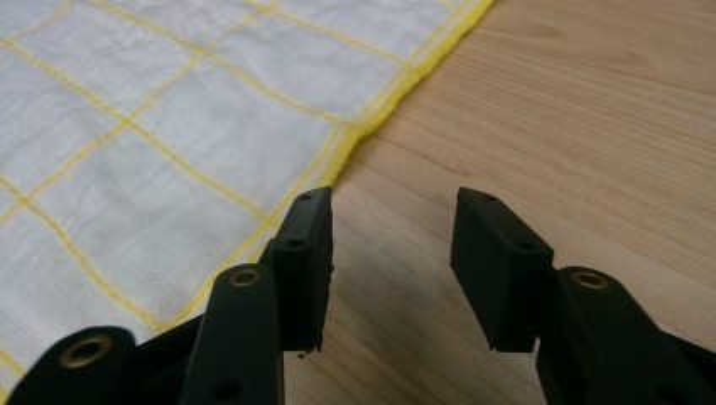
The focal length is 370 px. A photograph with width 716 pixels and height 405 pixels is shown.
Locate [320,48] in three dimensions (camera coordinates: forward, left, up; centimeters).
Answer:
(17.6, 1.8, 7.5)

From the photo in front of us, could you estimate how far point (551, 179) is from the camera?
134 millimetres

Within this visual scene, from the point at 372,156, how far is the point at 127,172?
0.320 ft

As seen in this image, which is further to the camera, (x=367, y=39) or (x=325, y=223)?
(x=367, y=39)

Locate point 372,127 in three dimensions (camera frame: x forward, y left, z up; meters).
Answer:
(0.151, -0.007, 0.031)

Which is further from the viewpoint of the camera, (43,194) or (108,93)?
(108,93)

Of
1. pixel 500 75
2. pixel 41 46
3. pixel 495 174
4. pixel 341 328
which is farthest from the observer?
pixel 41 46

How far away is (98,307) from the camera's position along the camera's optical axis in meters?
0.118

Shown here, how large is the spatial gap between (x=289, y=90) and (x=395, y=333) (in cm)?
11.2

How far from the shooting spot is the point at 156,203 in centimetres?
13.7

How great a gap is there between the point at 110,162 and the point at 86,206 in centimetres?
2.1

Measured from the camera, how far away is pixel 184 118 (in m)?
0.156

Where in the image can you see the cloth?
(127, 169)

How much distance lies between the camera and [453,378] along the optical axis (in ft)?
0.341

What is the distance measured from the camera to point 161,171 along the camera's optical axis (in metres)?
0.145

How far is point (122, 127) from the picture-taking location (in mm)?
157

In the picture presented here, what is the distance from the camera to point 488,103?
0.154 metres

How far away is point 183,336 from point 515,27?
7.51 inches
